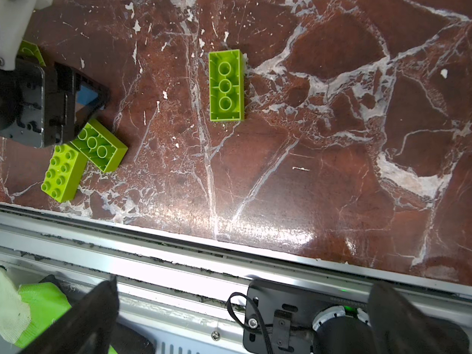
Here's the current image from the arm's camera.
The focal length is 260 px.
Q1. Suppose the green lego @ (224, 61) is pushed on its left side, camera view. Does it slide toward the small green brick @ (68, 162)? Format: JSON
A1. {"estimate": "no"}

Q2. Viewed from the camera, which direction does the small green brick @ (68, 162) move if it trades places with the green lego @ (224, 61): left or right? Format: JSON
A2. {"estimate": "right"}

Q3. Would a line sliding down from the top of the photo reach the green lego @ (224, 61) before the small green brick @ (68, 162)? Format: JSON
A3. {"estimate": "yes"}

